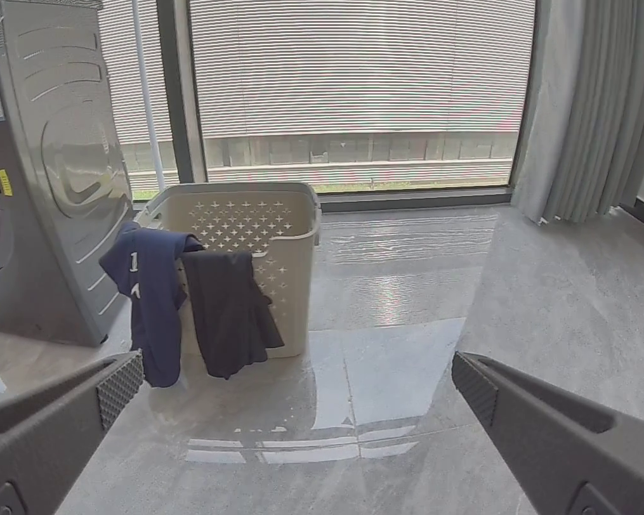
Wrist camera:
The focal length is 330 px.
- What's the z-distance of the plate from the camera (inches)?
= no plate visible
- I'd like to know the distance between the spot at [329, 106] and the spot at [290, 425]. Give it in inches.
= 42.3
